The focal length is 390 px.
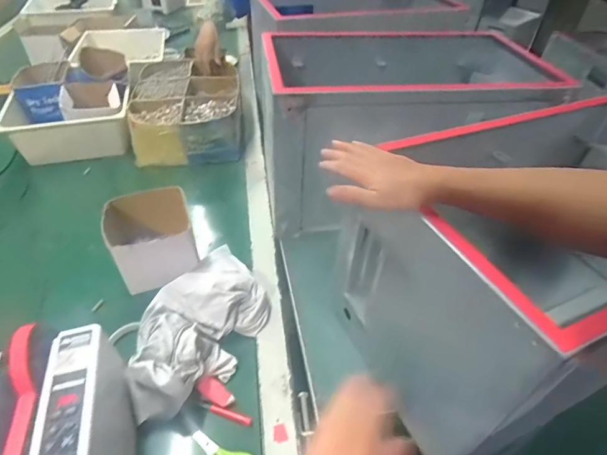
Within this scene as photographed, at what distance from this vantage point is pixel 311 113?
2.036ft

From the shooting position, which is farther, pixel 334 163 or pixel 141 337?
pixel 141 337

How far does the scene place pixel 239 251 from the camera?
111.7 cm

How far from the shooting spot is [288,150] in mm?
667

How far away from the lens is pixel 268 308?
0.66 meters

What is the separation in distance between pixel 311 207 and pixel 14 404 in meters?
0.52

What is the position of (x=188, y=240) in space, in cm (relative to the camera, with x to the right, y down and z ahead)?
(-19.7, 2.2, 67.1)

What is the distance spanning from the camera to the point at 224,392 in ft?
1.82

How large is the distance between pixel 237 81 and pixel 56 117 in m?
0.50

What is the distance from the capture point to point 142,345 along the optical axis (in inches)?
22.11

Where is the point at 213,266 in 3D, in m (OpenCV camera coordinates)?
(-0.164, 0.070, 0.707)

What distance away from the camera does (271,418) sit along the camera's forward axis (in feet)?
1.74

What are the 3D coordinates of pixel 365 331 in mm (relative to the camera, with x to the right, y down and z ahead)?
(87, 147, 550)

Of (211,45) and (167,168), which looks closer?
(167,168)

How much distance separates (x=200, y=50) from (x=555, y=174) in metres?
1.03

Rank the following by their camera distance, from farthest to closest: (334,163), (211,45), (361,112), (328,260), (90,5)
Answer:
(90,5) → (211,45) → (328,260) → (361,112) → (334,163)

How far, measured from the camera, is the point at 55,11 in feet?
5.30

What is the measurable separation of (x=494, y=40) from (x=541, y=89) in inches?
10.78

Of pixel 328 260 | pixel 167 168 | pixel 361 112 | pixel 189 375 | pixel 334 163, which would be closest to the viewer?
pixel 334 163

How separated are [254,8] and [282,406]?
104.4cm

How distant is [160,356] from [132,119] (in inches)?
23.72

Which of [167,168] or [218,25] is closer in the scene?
[167,168]

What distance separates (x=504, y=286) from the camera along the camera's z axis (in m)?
0.33
